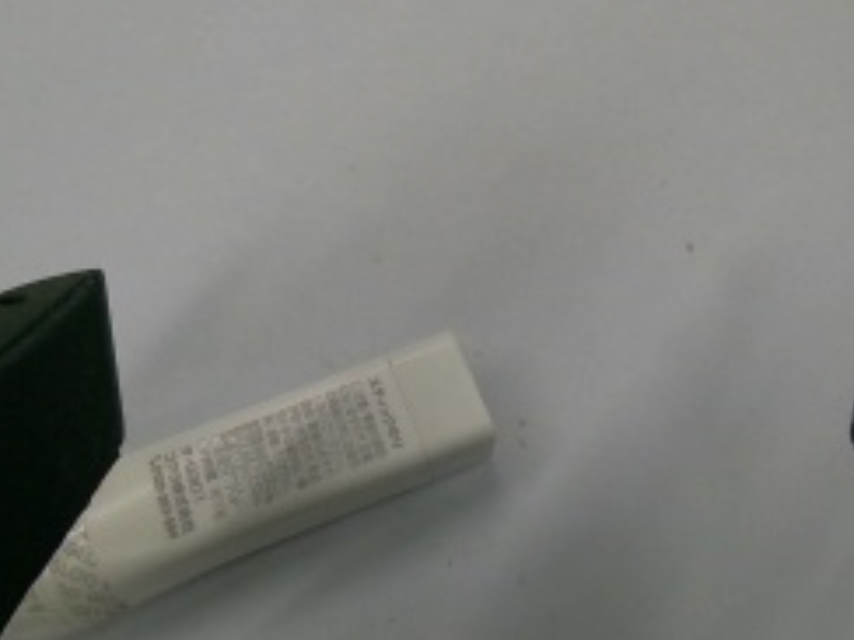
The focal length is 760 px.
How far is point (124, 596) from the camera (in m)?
0.117
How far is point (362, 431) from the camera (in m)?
0.121
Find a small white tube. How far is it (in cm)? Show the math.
Location: (299, 459)
Endpoints: (188, 436), (239, 555)
Size in pixels = √((239 - 188)² + (555 - 436)²) = 129 px
Real size ≈ 2.0 cm
Distance from the camera = focal length × real size / size in pixels = 760 × 2.0 / 129 = 11.8 cm
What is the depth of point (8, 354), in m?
0.071
